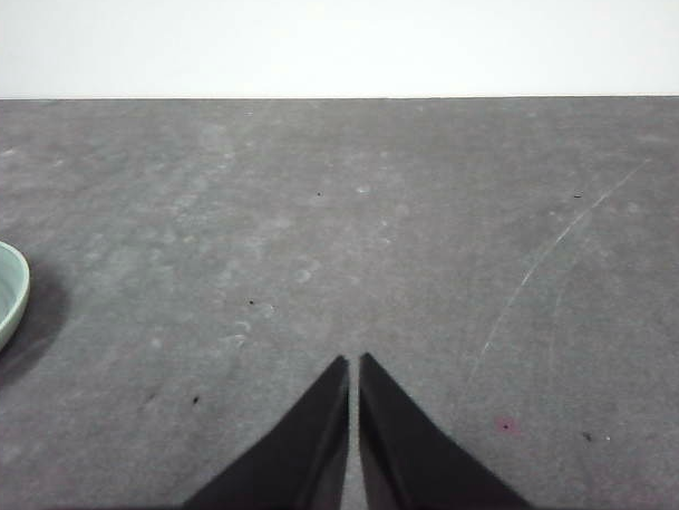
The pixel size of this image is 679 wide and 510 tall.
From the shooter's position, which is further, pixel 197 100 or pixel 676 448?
pixel 197 100

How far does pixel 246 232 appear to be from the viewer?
0.416 meters

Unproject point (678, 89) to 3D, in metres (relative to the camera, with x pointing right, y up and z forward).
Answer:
(0.452, 0.221, 0.660)

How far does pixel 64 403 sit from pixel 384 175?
0.333 metres

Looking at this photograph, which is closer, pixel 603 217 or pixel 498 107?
pixel 603 217

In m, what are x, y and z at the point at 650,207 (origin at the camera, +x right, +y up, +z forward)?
(0.264, 0.041, 0.423)

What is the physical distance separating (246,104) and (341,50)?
0.150 metres

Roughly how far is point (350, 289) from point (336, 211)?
114 millimetres

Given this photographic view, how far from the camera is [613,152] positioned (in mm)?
519

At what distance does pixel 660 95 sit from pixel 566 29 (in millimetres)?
159

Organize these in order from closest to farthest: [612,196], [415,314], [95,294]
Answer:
[415,314] < [95,294] < [612,196]

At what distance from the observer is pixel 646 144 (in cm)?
53.2

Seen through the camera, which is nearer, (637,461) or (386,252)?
(637,461)

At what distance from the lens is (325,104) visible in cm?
69.2

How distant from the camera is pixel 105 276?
0.372 metres

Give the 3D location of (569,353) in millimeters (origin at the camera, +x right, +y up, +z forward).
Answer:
(132, -57, 289)

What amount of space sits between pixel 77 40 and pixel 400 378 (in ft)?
2.230

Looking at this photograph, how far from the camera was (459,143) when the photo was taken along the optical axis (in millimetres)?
557

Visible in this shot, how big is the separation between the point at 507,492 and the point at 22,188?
559 mm

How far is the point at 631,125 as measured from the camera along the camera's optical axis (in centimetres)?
57.7

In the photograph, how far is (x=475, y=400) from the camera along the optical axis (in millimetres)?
264

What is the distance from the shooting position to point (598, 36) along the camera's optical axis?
0.635m

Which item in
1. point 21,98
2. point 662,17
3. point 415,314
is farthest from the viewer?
point 21,98
